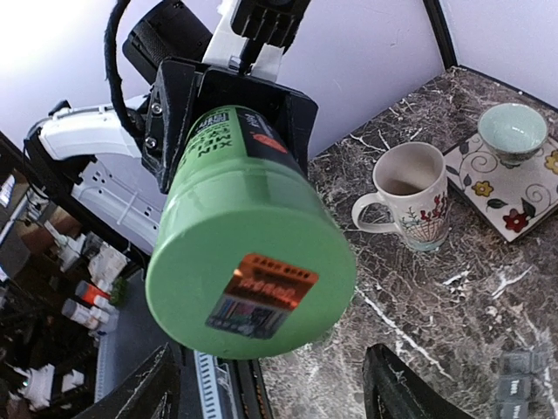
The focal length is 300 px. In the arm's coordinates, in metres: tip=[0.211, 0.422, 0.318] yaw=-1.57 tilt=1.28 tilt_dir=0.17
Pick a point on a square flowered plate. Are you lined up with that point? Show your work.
Square flowered plate: pixel (514, 198)
Spot straight below the gripper: (271, 362)
Gap right in the picture ≈ 0.247 m
Gap up in the picture ≈ 0.222 m
Picture right, in the arm's axes = (cos(yaw), sin(yaw)) = (cos(-1.57), sin(-1.57)) = (0.001, -1.000)
Picture up, in the arm's axes = (-sin(yaw), cos(yaw)) = (1.000, 0.001)
Move = gap right * picture right + gap up * picture up = 0.247 * (0.001, -1.000) + 0.222 * (1.000, 0.001) = (0.222, -0.247) m
Goal = tip + move = (0.211, 0.422) + (0.222, -0.247) = (0.433, 0.175) m
Distance to move = sqrt(0.222^2 + (-0.247)^2) = 0.332 m
Lined up (within 0.02 m)? 0.332 >= 0.02, so no
